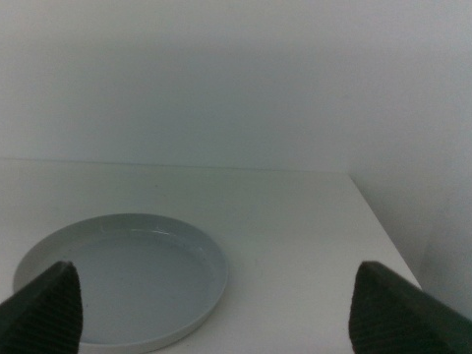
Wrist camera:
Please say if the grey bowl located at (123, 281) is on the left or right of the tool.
left

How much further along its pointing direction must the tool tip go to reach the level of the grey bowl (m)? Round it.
0.25

